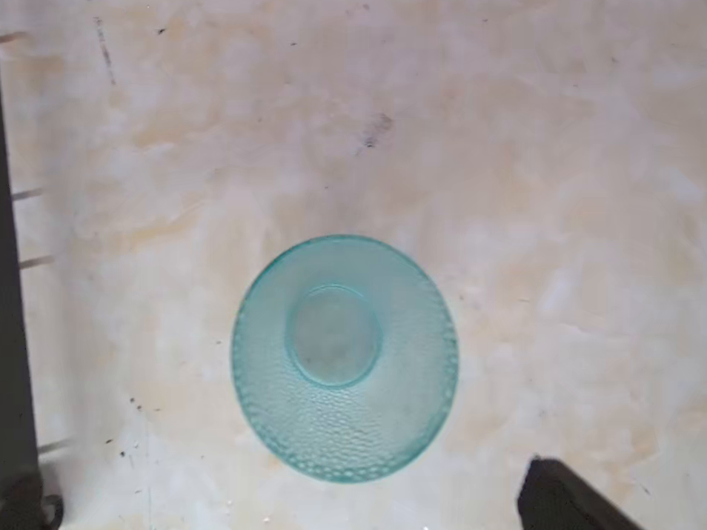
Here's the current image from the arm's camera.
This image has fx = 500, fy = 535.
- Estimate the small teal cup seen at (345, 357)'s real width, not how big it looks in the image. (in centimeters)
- Approximately 7.5 cm.
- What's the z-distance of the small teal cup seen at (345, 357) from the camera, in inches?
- Its depth is about 6.6 in.
